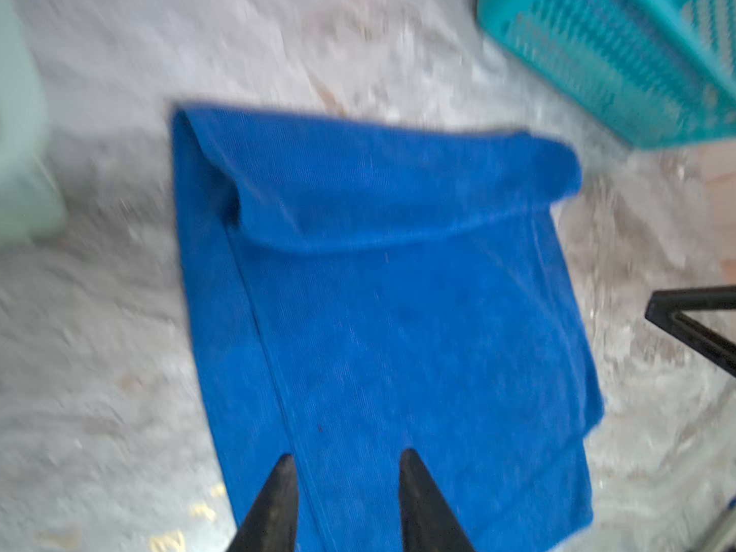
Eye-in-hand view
The scene depth at the point at (348, 334) is 20.9 centimeters.
The depth of the point at (384, 16) is 25.9 centimeters.
The z-distance from the camera to the point at (90, 514) is 14.0 centimeters.
The real-world distance between the point at (90, 514) and the point at (38, 515) is approximately 1.8 centimeters.
The straight-line distance between the point at (698, 175) and the point at (348, 334) is 60.4 centimeters.
The direct distance between the point at (109, 116) and the point at (734, 192) works out to 78.6 centimeters.
The estimated depth of the point at (38, 515) from the camera is 13.2 centimeters.
